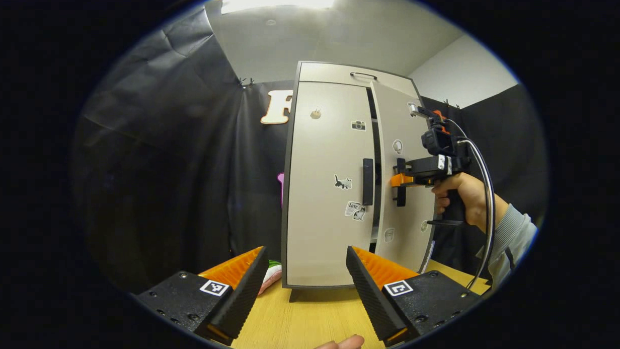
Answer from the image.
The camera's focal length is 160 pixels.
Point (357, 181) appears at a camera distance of 17 inches.
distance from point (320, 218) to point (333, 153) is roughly 8 inches
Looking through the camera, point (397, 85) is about 20 inches away.
